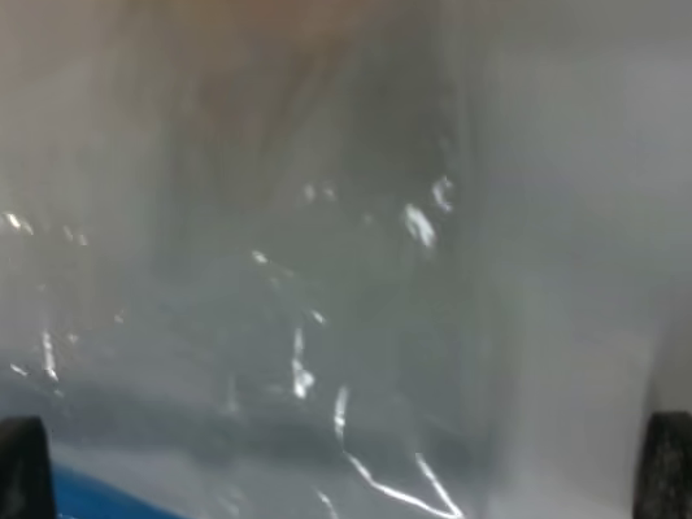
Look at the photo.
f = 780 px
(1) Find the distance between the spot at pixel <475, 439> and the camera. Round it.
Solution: That's 13 centimetres.
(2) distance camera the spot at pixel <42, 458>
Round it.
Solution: The camera is 12 centimetres from the spot at pixel <42, 458>.
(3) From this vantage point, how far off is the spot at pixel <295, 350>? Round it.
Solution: 14 centimetres.
